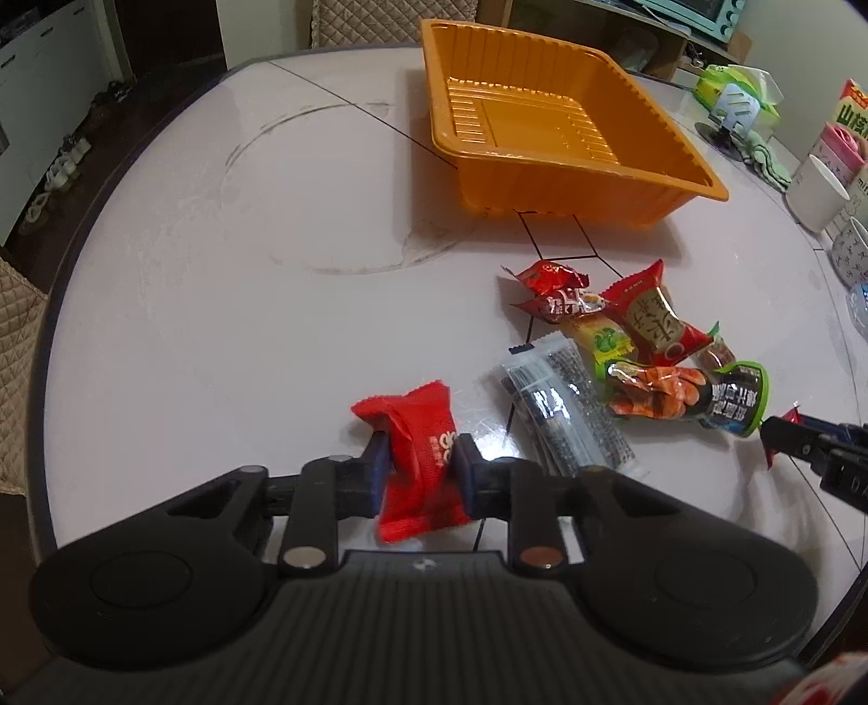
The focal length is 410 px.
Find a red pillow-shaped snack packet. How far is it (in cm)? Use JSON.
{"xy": [421, 461], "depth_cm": 14.5}
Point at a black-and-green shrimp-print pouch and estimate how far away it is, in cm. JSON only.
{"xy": [689, 393], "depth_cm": 17.3}
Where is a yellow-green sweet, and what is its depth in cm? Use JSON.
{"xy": [600, 339], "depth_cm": 19.8}
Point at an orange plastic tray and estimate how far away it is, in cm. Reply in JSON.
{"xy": [559, 179], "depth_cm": 22.9}
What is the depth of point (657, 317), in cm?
19.4
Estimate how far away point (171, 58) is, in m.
1.830
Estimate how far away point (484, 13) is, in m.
0.777
